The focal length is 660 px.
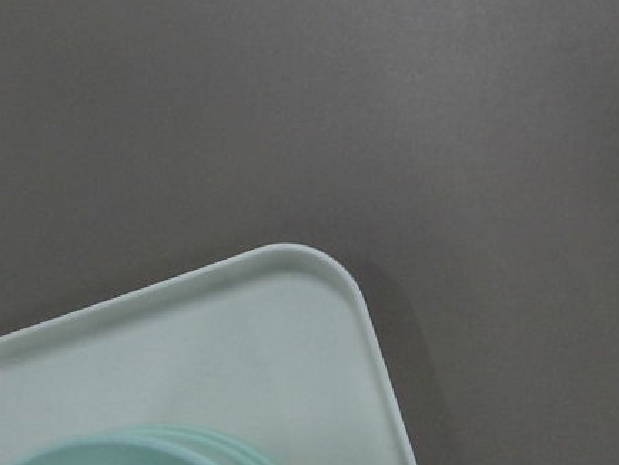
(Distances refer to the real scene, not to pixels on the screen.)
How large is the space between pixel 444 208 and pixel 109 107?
156 mm

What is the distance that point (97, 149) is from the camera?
0.30 m

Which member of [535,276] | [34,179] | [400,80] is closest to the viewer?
[535,276]

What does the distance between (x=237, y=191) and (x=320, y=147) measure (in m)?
0.04

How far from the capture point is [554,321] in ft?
0.84

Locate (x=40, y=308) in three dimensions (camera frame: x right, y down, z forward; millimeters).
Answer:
(-117, 33, 293)

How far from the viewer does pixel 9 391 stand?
288mm

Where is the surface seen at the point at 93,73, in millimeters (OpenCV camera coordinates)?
(-98, -72, 305)

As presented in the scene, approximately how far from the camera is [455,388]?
259 millimetres

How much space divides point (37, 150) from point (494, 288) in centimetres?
21.0

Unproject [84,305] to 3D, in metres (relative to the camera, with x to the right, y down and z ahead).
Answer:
(-0.097, 0.032, 0.290)

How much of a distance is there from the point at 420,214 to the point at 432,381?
0.223 ft

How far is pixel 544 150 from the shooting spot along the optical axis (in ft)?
0.88

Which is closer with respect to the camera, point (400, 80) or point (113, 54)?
point (400, 80)

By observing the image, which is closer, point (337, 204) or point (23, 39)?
point (337, 204)

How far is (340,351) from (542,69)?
0.14m

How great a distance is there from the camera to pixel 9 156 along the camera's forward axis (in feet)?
1.00

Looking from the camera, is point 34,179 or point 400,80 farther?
point 34,179

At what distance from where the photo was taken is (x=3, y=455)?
0.28 meters

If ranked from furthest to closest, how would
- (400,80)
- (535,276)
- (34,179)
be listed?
(34,179)
(400,80)
(535,276)

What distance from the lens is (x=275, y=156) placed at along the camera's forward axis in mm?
285

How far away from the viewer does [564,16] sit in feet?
0.90
